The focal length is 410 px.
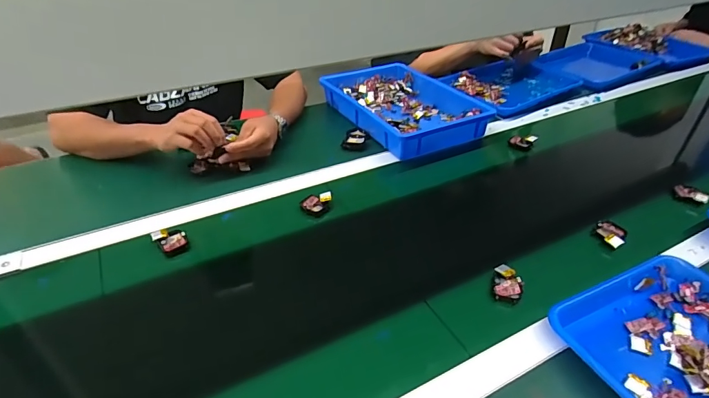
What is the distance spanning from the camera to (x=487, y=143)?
90.9 centimetres

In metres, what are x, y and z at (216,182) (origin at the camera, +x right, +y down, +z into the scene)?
(-0.253, -0.030, 0.760)

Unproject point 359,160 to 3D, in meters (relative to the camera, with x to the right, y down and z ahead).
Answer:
(0.010, -0.076, 0.804)

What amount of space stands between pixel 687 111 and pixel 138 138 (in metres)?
1.712

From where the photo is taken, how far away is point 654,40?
52.63 inches

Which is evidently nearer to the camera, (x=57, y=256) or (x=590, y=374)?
(x=590, y=374)

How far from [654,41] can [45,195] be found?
67.09 inches

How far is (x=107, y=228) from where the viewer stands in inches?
25.72

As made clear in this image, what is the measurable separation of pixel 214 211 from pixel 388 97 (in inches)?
21.17

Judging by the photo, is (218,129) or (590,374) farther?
(218,129)

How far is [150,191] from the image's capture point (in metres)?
0.745

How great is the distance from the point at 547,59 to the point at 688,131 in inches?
22.67

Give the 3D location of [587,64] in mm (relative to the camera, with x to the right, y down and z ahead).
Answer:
(759, -440, 1348)

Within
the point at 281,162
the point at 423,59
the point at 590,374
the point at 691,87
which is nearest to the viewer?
the point at 590,374

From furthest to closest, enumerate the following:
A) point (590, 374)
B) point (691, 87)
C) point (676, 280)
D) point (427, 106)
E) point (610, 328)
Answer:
1. point (691, 87)
2. point (427, 106)
3. point (676, 280)
4. point (610, 328)
5. point (590, 374)

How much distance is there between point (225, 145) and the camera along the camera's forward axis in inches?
28.83

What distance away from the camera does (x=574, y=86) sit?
3.575 ft

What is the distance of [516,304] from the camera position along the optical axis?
534mm

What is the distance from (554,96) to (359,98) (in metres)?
0.497

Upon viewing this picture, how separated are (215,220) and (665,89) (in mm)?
1634

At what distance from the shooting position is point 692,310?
1.687 feet

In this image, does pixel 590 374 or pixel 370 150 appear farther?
pixel 370 150

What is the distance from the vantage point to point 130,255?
0.603 meters
